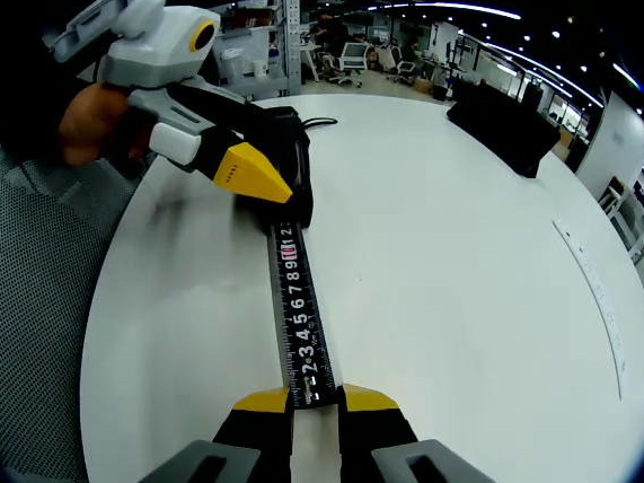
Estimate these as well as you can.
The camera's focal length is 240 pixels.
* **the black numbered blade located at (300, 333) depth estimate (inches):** 4.9
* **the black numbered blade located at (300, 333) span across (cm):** 2.3
